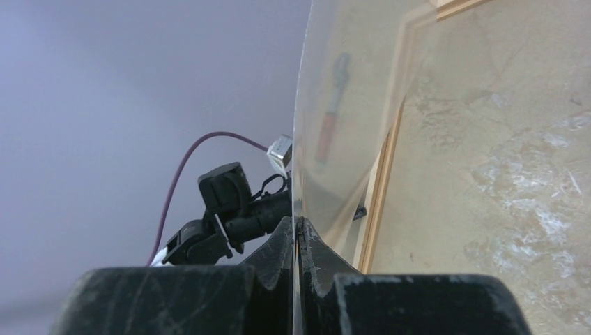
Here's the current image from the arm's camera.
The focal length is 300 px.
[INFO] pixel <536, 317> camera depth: 0.254 m
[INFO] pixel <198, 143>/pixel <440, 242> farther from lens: pixel <198, 143>
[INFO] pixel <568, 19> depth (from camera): 0.262 m
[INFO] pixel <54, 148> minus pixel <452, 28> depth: 0.221 m
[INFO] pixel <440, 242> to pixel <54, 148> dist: 0.716 m
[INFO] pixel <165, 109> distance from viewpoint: 0.656 m
